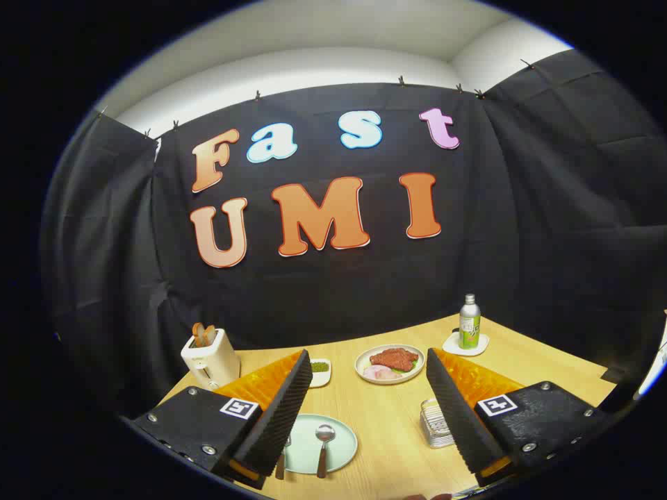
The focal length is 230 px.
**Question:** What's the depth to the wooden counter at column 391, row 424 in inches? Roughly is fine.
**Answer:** Around 12 inches

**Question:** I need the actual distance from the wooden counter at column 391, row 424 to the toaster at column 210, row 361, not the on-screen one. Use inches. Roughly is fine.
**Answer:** Around 18 inches

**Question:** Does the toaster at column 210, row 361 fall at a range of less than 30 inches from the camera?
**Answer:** Yes

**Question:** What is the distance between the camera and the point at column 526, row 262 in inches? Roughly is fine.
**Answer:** Around 31 inches

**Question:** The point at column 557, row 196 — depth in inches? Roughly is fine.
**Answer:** Around 23 inches

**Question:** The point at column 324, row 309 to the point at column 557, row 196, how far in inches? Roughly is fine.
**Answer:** Around 46 inches

